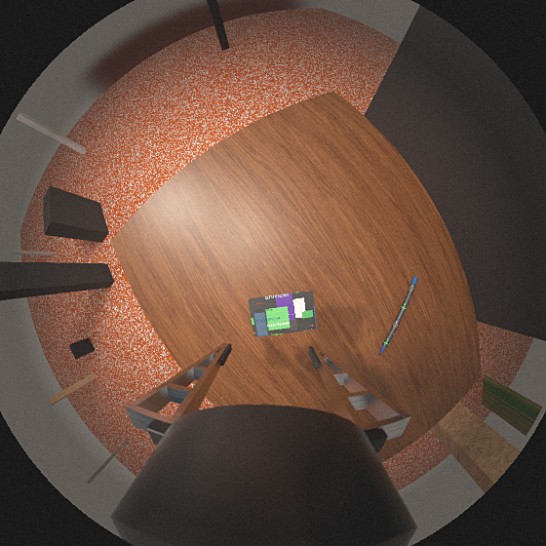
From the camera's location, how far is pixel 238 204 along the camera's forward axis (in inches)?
9.74

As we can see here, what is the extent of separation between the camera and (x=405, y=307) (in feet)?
0.757

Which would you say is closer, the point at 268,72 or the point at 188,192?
the point at 188,192

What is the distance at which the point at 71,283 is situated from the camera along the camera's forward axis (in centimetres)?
78.9

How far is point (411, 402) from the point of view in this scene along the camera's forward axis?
241mm

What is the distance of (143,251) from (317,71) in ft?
7.588

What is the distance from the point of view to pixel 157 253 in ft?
0.836

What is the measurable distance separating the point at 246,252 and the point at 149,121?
2.188m

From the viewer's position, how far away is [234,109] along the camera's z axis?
3.858ft

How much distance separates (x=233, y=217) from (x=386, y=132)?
0.514 meters

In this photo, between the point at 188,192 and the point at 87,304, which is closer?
the point at 188,192

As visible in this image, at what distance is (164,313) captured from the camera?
256mm

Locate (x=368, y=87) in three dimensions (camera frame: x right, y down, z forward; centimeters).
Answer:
(98.0, -191.6, 110.6)

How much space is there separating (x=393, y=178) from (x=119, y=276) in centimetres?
181.7

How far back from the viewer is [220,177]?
0.813ft

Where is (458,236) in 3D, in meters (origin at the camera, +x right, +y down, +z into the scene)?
(0.531, -0.105, 0.352)

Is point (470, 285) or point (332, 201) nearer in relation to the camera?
point (332, 201)
